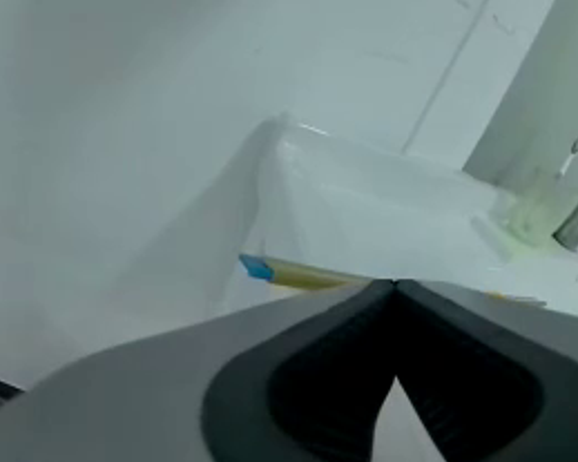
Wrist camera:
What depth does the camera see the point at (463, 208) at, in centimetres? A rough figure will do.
The distance from the camera to the point at (463, 208) is 40 cm.

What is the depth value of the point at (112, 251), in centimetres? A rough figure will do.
The range from the camera to the point at (112, 251) is 42 cm.

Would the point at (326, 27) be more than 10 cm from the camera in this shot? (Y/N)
Y

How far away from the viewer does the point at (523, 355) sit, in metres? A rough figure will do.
Looking through the camera, the point at (523, 355) is about 0.06 m away.

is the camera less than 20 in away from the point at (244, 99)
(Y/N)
Y

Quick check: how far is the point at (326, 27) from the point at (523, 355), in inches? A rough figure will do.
The direct distance between the point at (326, 27) and the point at (523, 355) works out to 12 in.

